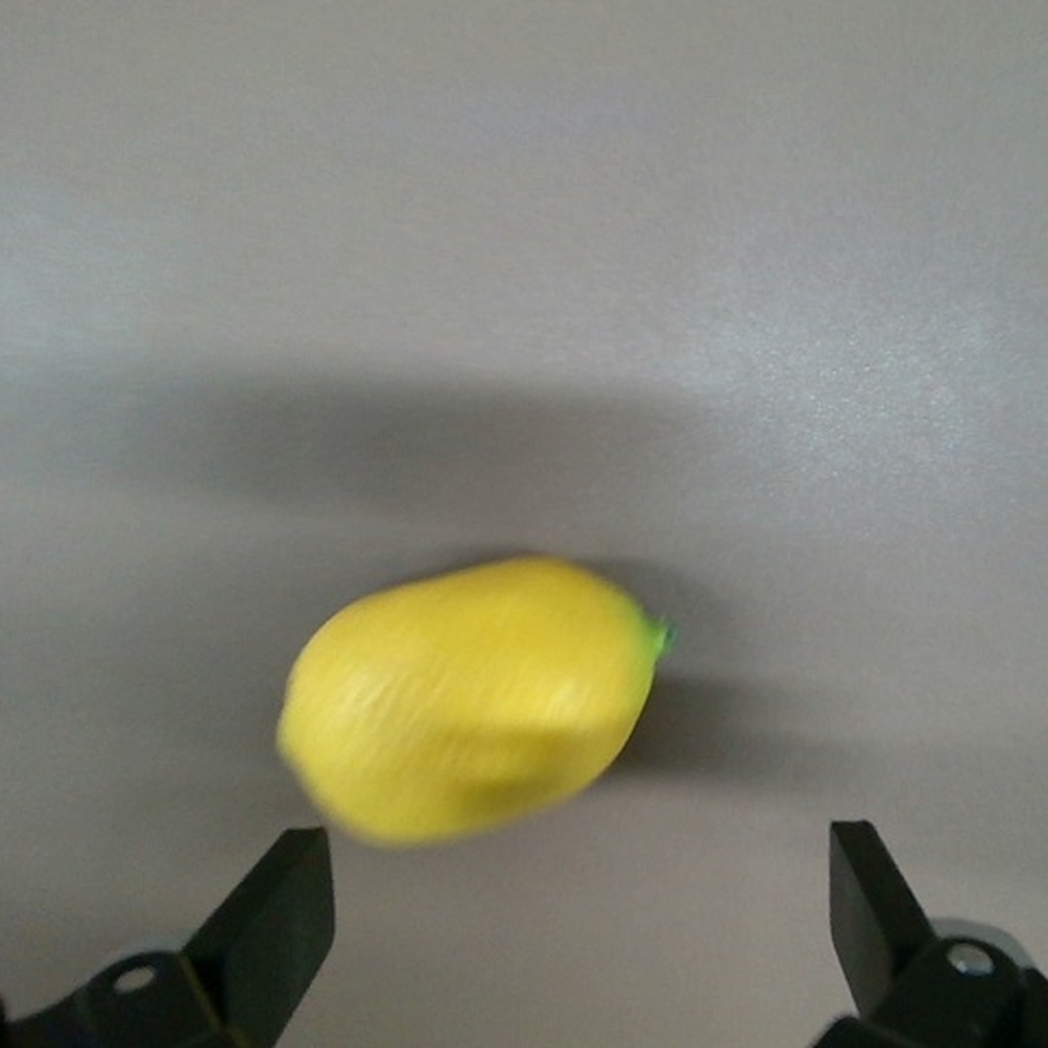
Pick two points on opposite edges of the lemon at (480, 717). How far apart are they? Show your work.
Actual span ≈ 6.0 cm
Edge pixels: (445, 577), (507, 822)
Apparent span = √((507 - 445)² + (822 - 577)²) = 253 px
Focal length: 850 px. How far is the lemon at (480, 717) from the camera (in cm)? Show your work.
Distance from the camera = focal length · actual span / apparent span = 850 · 6.0 / 253 = 20.2 cm
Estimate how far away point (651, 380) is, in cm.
22.0
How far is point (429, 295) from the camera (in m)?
0.217
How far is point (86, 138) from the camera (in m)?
0.213
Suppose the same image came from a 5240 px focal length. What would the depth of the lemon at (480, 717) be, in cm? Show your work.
Distance from the camera = focal length · actual span / apparent span = 5240 · 6.0 / 253 = 124.3 cm
